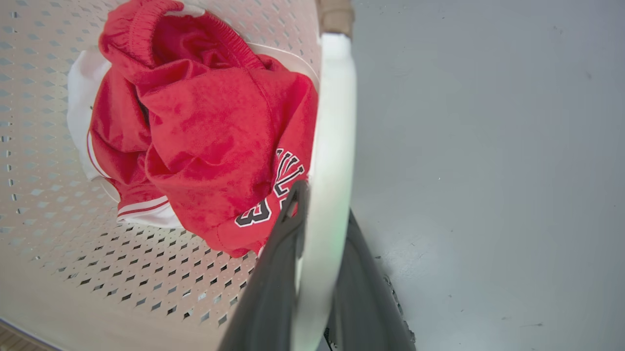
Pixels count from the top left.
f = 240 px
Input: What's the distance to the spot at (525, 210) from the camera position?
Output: 41.7cm.
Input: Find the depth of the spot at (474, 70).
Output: 42.9cm.
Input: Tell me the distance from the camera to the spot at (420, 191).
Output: 46.1cm.
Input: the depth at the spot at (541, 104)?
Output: 41.6cm.
